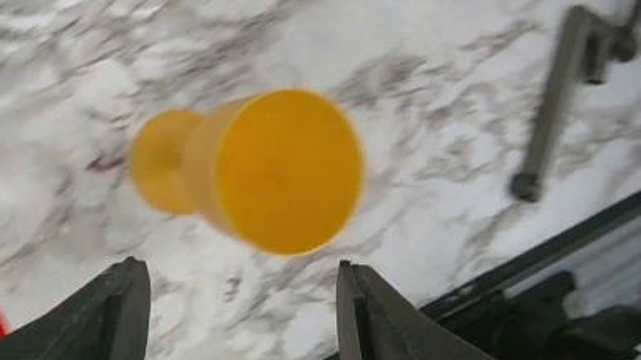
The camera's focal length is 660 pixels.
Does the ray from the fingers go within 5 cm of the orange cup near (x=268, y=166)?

No

